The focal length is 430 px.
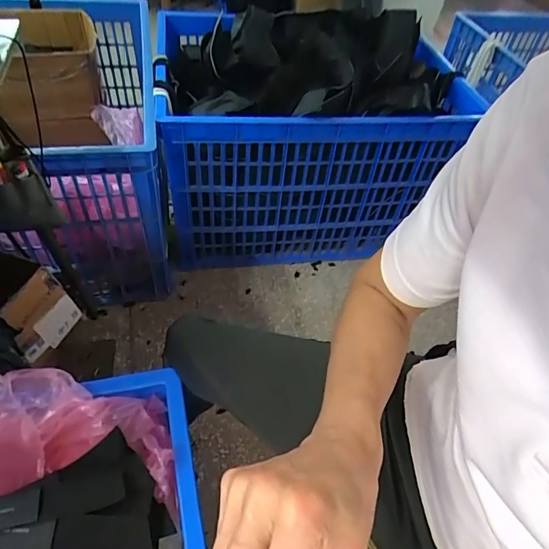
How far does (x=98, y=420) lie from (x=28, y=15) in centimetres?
127.4

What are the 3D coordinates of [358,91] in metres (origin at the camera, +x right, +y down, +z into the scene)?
(0.217, -0.474, 1.121)

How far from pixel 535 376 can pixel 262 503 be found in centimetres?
17.2

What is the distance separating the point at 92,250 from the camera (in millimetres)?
1036

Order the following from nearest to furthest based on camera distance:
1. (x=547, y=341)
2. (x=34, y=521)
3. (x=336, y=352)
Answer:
(x=547, y=341) < (x=336, y=352) < (x=34, y=521)

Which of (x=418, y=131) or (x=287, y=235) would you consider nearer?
(x=418, y=131)

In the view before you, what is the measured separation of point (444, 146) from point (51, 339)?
1.041 meters

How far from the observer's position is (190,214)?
1158 mm

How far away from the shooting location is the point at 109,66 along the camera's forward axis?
142.3 centimetres

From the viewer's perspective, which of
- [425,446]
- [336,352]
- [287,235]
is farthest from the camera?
[287,235]

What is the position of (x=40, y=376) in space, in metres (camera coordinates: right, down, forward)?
(-0.311, 0.135, 0.577)

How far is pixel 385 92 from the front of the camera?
1.131m

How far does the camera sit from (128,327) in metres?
1.147

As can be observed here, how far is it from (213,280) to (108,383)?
27.57 inches

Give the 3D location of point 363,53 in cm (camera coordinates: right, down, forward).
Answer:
(24.9, -61.5, 120.6)

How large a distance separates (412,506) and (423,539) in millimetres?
28

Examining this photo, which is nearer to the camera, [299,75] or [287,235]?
[299,75]

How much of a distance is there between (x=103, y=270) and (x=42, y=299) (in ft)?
0.826

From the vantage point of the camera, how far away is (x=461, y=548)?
351mm

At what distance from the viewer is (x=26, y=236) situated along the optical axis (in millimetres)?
995

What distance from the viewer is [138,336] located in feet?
3.711

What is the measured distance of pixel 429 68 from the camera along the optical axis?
3.928ft

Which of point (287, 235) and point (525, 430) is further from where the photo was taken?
point (287, 235)
